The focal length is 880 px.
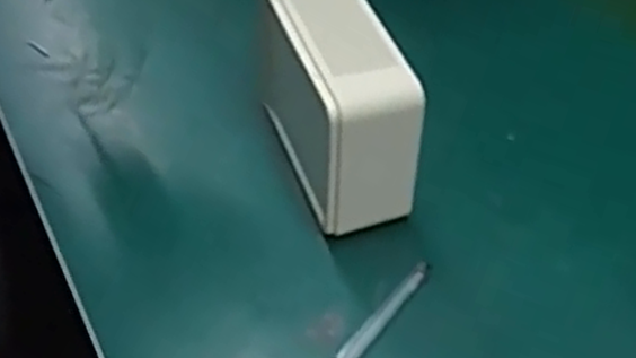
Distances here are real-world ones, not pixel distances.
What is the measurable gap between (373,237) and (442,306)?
0.06 metres

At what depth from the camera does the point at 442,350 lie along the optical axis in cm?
46.5

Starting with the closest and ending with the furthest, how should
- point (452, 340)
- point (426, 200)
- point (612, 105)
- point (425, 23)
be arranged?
point (452, 340) → point (426, 200) → point (612, 105) → point (425, 23)

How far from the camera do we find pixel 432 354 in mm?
465

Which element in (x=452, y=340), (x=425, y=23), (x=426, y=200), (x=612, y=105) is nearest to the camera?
(x=452, y=340)

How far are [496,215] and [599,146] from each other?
10.5cm

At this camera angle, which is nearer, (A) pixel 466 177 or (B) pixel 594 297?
(B) pixel 594 297

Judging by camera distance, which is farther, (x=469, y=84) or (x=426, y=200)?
(x=469, y=84)

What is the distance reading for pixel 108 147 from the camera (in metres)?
0.59

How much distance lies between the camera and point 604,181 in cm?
54.1

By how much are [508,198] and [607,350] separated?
11.2cm

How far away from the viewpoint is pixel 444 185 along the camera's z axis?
537 mm

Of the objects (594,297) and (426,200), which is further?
(426,200)

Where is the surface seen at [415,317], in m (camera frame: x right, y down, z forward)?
(0.053, 0.076, 0.479)

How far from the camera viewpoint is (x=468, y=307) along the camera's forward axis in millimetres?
481

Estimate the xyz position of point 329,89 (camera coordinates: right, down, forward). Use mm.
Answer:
(6, -47, 465)

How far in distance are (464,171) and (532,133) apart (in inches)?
2.85

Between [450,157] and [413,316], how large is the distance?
12.0 cm

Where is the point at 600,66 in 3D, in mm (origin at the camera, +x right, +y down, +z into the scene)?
(218, -87, 673)

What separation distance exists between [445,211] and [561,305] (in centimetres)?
8.9

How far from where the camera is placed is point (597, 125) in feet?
1.96

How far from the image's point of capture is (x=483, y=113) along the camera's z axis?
601mm

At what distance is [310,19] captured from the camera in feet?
1.65
